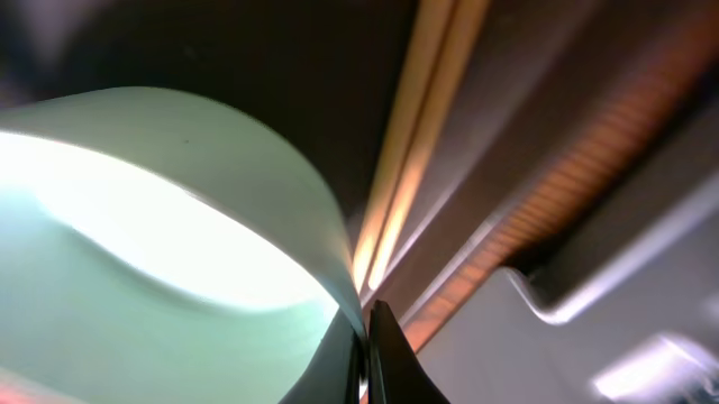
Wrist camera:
I'd like the distance from the camera to the chopsticks at (421, 125). Give it in m. Answer: Around 0.114 metres.
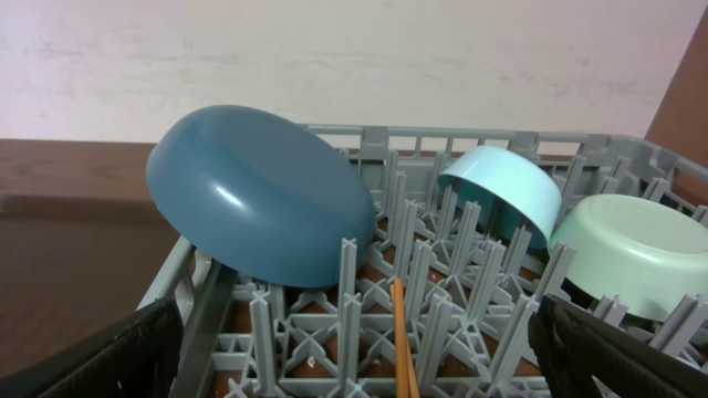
I'd like the distance from the camera to the surface at (571, 134). Give it in m. Answer: Around 0.431 metres.
